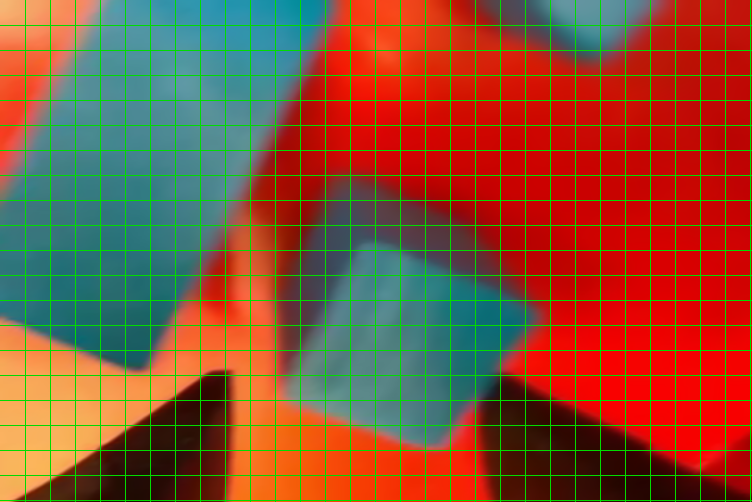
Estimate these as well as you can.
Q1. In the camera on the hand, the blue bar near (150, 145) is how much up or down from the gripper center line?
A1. up by 1.8 inches

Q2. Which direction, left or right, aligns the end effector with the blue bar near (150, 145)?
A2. left

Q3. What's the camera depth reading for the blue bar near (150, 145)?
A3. approximately 3.3 inches

